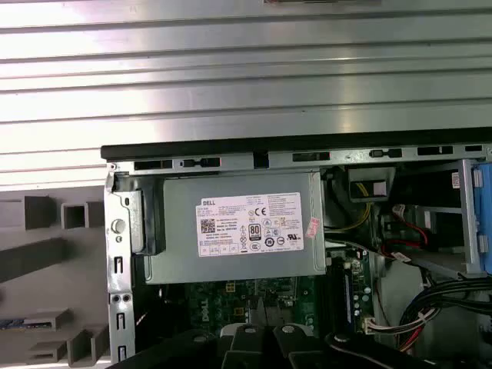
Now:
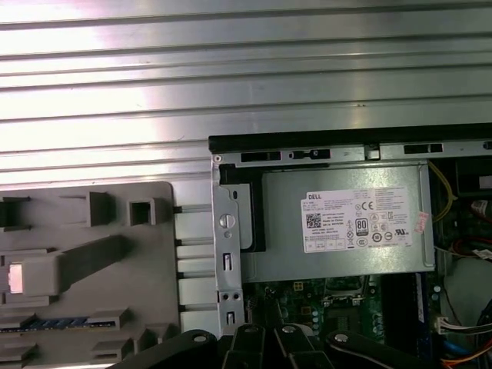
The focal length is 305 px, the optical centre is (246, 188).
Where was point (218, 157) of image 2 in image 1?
[113, 165]
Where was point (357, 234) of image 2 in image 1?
[250, 238]
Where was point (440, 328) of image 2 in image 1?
[367, 329]
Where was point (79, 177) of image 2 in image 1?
[22, 181]
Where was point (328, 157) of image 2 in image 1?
[218, 165]
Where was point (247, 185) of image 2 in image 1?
[139, 192]
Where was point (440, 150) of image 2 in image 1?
[327, 158]
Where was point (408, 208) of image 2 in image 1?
[300, 214]
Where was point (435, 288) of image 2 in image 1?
[365, 290]
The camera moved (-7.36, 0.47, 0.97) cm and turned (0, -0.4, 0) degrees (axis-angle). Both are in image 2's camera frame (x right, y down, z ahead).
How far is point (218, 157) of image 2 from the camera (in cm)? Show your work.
Match in image 1: (113, 165)
Lens distortion: small
Without the rotation = (113, 165) rotated by (0, 0.4, 0) degrees = (116, 165)
Shift in x = 116 - 218 = -102 px
Pixels from centre = 116 - 246 = -130 px
Depth = (focal length · move right - pixels from centre · move ahead) / shift = (305 · (-7.36) - (-130) · 0.97) / (-102) = (-2244.8 - (-126.1)) / (-102) = -2118.7 / (-102) = 20.8 cm
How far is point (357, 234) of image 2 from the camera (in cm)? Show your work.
Match in image 1: (250, 238)
Lens distortion: small
Without the rotation = (250, 238) rotated by (0, 0.4, 0) degrees = (252, 238)
Shift in x = 252 - 357 = -105 px
Pixels from centre = 252 - 246 = 6 px
Depth = (focal length · move right - pixels from centre · move ahead) / shift = (305 · (-7.36) - 6 · 0.97) / (-105) = (-2244.8 - 5.82) / (-105) = -2250.62 / (-105) = 21.4 cm
